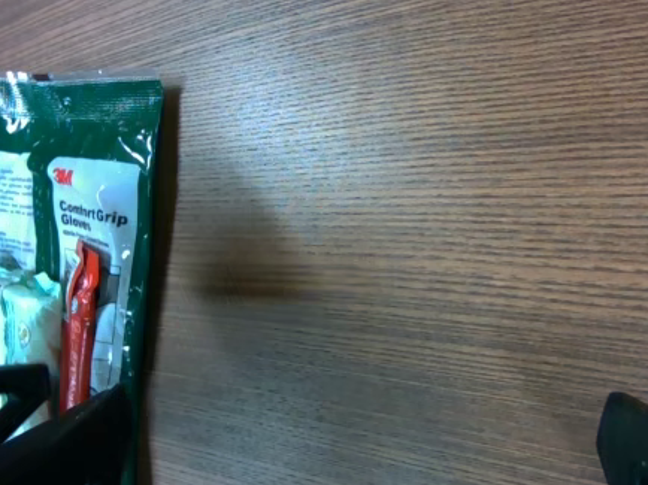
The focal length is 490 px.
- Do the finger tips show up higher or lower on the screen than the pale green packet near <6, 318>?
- The finger tips are lower in the camera image.
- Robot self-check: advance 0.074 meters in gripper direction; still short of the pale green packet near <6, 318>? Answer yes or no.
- yes
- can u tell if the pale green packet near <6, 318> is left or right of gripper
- From what I can see, left.
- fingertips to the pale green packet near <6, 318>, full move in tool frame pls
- Move 0.177 meters left, 0.063 meters down and 0.125 meters forward.
